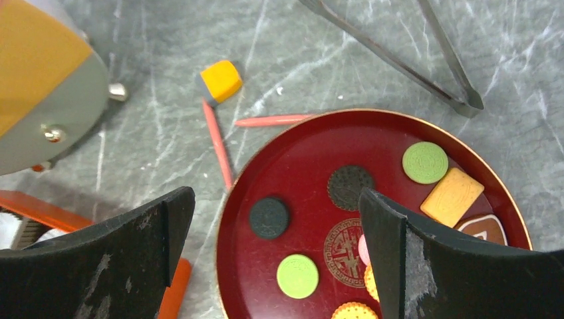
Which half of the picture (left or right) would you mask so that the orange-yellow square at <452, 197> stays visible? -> left
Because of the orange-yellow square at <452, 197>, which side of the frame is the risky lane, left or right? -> right
